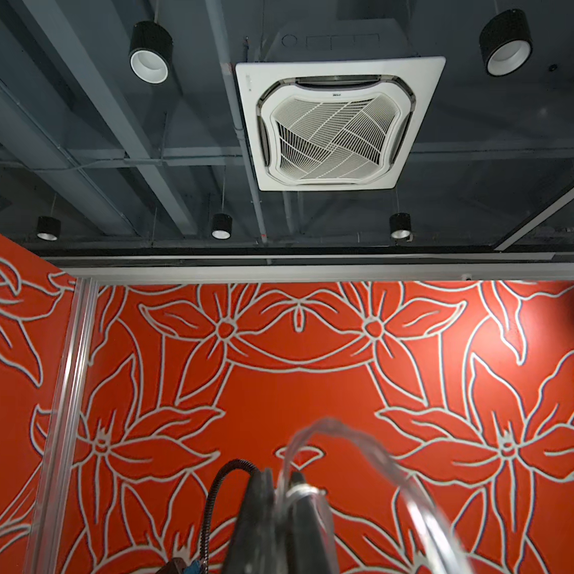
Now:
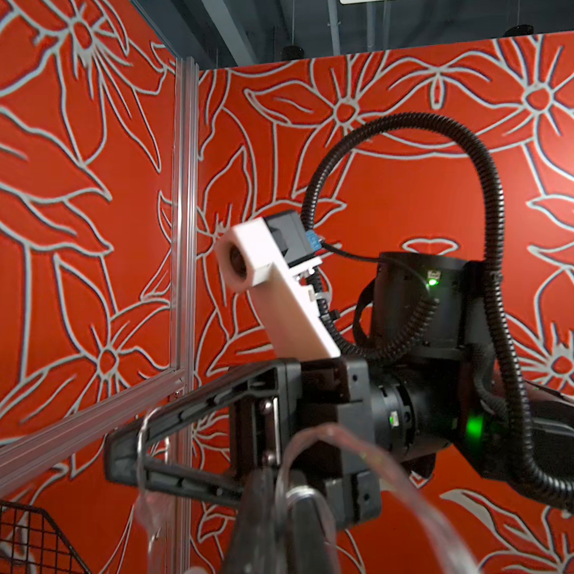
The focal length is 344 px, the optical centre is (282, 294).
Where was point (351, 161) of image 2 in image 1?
[230, 371]
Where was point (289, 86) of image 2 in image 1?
[178, 305]
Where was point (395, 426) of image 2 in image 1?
out of view
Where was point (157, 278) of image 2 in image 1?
[16, 503]
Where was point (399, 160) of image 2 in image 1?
[270, 372]
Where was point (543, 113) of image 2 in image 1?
[378, 339]
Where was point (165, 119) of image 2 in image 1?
[55, 334]
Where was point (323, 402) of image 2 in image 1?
moved
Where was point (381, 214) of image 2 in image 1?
[256, 422]
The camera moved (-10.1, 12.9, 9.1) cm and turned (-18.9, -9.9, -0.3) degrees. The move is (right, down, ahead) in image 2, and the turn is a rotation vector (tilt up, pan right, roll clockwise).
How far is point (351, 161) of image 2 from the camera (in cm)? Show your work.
Match in image 1: (230, 371)
Lens distortion: small, but non-square pixels can throw off triangulation
Estimated depth ≈ 59.0 cm
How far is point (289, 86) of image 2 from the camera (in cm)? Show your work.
Match in image 1: (178, 305)
Lens distortion: small, but non-square pixels can throw off triangulation
Estimated depth ≈ 60.8 cm
